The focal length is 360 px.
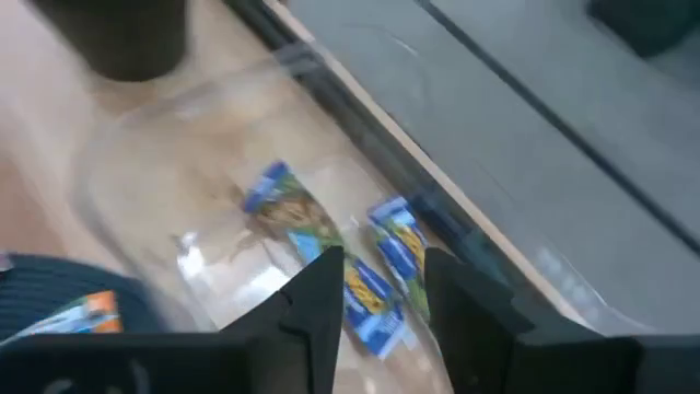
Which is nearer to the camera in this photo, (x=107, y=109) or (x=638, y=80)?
(x=107, y=109)

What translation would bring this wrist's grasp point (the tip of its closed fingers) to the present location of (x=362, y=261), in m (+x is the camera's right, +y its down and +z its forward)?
(-0.003, 0.023, 0.128)

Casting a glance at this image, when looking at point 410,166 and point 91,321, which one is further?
point 410,166

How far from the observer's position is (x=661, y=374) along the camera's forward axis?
36 millimetres

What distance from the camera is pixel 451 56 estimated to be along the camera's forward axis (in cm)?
164.4

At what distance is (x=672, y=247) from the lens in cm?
143.2

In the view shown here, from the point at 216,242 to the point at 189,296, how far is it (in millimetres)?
35

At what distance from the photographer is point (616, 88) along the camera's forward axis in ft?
5.799

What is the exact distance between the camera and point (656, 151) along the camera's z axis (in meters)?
1.633

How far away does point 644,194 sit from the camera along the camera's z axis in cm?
151.0

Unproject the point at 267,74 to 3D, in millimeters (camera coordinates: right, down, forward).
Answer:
(-70, -103, 294)

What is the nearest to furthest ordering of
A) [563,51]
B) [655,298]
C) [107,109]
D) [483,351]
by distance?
[483,351] < [107,109] < [655,298] < [563,51]

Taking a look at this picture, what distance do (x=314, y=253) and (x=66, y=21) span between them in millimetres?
211

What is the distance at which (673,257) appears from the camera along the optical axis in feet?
4.631

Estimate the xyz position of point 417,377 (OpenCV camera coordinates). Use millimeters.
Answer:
(40, 108, 216)

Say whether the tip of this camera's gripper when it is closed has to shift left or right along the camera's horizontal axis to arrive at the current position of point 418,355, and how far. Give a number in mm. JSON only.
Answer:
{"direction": "right", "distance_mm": 31}

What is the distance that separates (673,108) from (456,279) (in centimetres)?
238.6

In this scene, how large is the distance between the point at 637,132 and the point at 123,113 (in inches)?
81.85

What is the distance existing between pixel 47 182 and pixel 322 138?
18.2cm

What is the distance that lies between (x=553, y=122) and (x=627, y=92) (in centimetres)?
53.9

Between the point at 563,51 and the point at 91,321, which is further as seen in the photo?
the point at 563,51

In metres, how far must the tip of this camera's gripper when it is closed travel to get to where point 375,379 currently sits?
0.135

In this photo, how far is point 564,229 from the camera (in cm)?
136.7

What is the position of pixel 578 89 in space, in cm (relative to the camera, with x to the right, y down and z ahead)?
(110.0, -53.3, 170.9)

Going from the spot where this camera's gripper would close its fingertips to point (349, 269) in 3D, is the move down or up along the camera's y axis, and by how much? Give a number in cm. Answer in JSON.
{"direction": "down", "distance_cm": 2.7}

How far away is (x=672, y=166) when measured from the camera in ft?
5.275

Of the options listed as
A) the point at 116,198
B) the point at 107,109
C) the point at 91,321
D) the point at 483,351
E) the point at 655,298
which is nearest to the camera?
the point at 483,351
